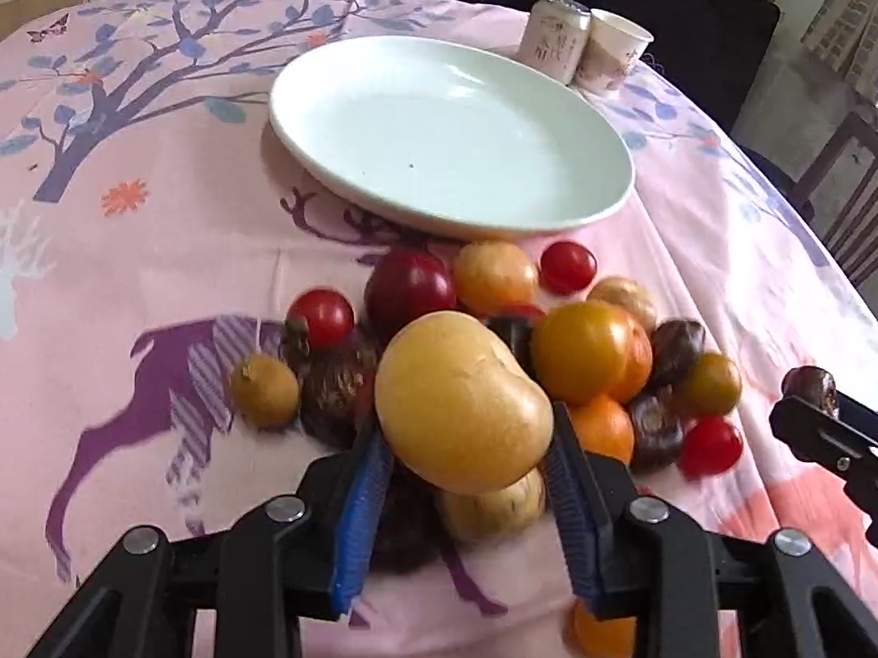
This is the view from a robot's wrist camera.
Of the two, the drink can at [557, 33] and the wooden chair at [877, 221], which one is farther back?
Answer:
The wooden chair
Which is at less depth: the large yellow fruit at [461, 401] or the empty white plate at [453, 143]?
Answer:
The large yellow fruit
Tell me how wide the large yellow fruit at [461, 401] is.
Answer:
42 mm
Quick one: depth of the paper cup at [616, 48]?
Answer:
449 mm
